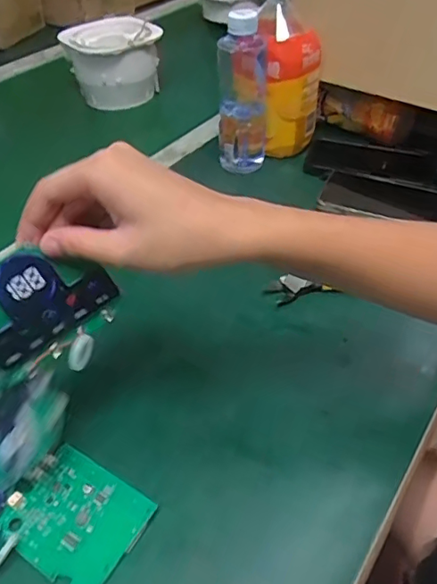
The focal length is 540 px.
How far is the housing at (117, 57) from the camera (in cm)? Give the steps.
Opposite edges: (57, 35), (162, 35)
Real span ≈ 15.7 cm
Span in the image = 162 - 57 = 105 px
Depth = focal length × real span / span in the image = 540 × 15.7 / 105 = 80.7 cm
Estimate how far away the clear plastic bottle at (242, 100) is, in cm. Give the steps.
Opposite edges: (243, 6), (242, 174)
Real span ≈ 19.7 cm
Span in the image = √((243 - 242)² + (174 - 6)²) = 168 px
Depth = focal length × real span / span in the image = 540 × 19.7 / 168 = 63.3 cm
